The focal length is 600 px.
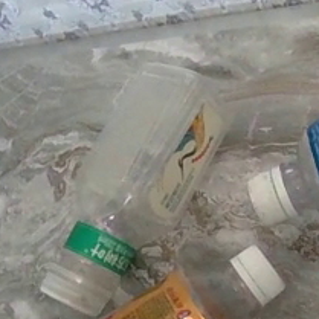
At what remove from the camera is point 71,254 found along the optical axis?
0.374 metres

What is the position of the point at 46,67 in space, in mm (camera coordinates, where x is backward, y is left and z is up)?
(-588, 99, 82)

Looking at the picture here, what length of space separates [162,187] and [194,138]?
3.7 centimetres

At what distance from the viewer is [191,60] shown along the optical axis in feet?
1.635

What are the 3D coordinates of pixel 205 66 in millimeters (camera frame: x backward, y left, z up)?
(-485, -38, 74)

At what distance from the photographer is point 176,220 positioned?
1.288 ft

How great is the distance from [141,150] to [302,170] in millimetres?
106

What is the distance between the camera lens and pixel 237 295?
34.7cm

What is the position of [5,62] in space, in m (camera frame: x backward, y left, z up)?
(-0.628, 0.143, 0.092)

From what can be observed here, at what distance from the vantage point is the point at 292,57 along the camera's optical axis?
1.460ft

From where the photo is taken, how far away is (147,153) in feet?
1.220

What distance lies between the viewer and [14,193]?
19.75 inches

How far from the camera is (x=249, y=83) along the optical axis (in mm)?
450

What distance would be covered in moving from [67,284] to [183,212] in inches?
3.38

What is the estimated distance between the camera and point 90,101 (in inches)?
20.77
